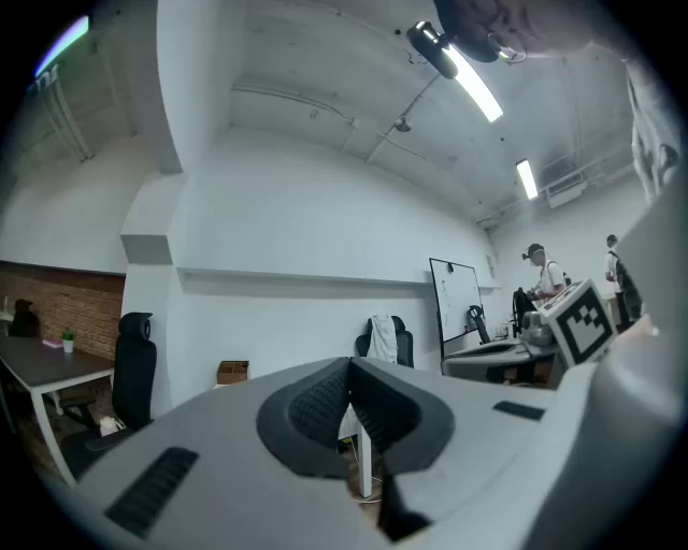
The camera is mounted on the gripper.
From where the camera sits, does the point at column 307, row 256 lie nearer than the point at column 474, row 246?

yes

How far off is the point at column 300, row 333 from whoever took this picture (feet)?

4

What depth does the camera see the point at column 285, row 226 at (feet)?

4

